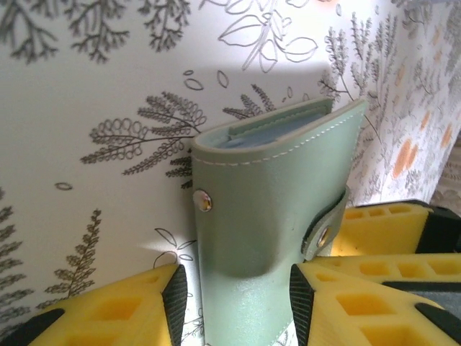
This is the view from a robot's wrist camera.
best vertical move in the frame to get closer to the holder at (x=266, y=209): up
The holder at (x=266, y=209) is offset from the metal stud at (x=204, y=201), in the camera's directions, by 0.02 m to the right, 0.00 m down and 0.00 m forward.
